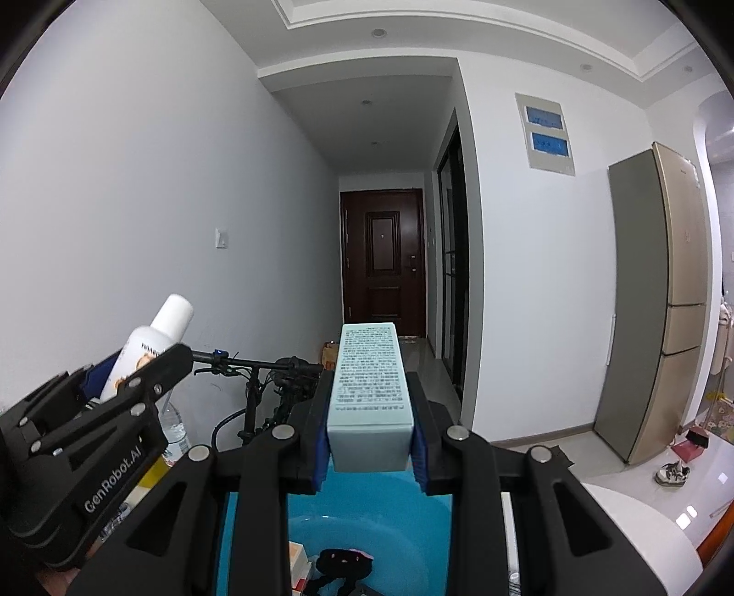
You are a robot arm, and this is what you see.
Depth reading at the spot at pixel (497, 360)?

138.1 cm

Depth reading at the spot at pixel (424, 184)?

370.0 cm

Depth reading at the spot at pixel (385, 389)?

9.8 cm

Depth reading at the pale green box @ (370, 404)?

9.0 cm

